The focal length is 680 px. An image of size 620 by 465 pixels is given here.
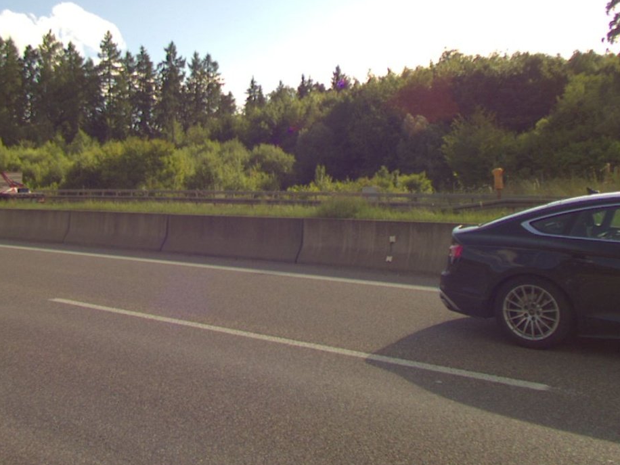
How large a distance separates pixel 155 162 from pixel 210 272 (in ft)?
129

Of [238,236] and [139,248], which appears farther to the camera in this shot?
[139,248]

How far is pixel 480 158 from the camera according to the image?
44.0 meters

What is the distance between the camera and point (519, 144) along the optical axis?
145ft

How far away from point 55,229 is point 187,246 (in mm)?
4825

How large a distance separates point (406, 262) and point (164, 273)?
5.36 metres

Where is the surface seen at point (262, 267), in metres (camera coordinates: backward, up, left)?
(-12.00, -0.58, 0.86)

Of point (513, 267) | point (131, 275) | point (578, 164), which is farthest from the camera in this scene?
point (578, 164)

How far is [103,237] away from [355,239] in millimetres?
6638

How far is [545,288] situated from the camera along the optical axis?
6021 mm

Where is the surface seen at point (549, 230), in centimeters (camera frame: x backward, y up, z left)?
(-711, 4, -235)

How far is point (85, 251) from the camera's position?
14779 millimetres

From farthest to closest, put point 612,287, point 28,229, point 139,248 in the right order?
point 28,229
point 139,248
point 612,287

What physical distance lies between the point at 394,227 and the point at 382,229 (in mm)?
206

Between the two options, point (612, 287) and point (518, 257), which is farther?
point (518, 257)

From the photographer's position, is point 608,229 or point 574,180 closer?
point 608,229

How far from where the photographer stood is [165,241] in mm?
14204

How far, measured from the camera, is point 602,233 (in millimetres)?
7121

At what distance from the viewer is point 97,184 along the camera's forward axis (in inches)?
1925

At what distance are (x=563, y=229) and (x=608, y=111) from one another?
4072 centimetres

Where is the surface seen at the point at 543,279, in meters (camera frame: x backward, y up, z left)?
(-6.15, -0.37, -1.97)

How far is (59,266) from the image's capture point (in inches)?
482

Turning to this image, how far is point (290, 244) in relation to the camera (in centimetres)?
1247
